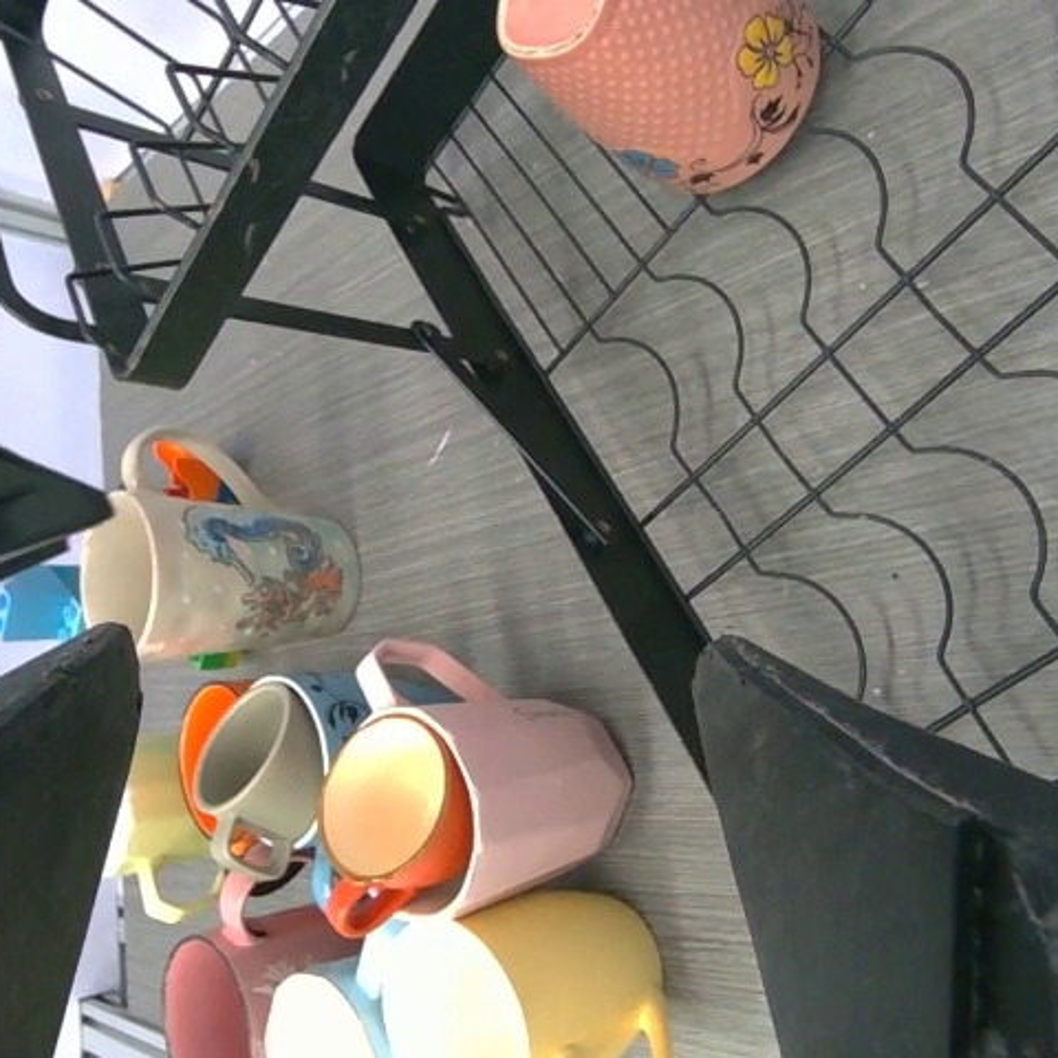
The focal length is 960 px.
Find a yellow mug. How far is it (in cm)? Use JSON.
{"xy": [532, 979], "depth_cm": 35.0}
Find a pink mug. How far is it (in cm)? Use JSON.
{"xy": [228, 964], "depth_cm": 45.4}
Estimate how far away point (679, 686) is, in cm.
35.0
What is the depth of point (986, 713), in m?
0.324
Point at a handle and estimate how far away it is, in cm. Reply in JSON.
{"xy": [395, 651], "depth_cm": 42.5}
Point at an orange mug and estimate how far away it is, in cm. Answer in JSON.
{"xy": [395, 794], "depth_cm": 36.3}
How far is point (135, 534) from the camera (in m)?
0.521
